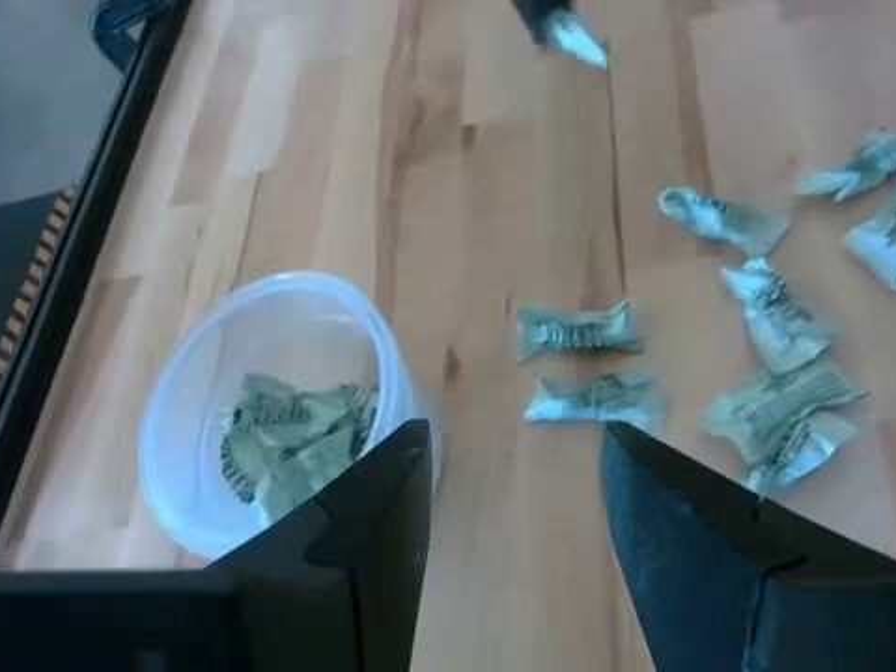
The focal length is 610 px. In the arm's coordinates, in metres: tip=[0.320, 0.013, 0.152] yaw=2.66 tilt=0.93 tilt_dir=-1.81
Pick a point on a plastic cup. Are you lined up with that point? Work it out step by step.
Plastic cup: pixel (297, 327)
Where the gripper would land if lowered straight down: (611, 581)
Error right in the image ≈ -0.107 m
Error up in the image ≈ 0.093 m
Image right, in the arm's axes = (cos(yaw), sin(yaw)) = (cos(2.66), sin(2.66)) = (-0.886, 0.463)
Image up, in the arm's axes = (-sin(yaw), cos(yaw)) = (-0.463, -0.886)
Move = error right * image right + error up * image up = -0.107 * (-0.886, 0.463) + 0.093 * (-0.463, -0.886) = (0.052, -0.132) m
New position = tip + move = (0.320, 0.013) + (0.052, -0.132) = (0.372, -0.119) m
Distance to move = sqrt(0.052^2 + (-0.132)^2) = 0.142 m
Lined up (within 0.02 m)? 0.142 >= 0.02, so no
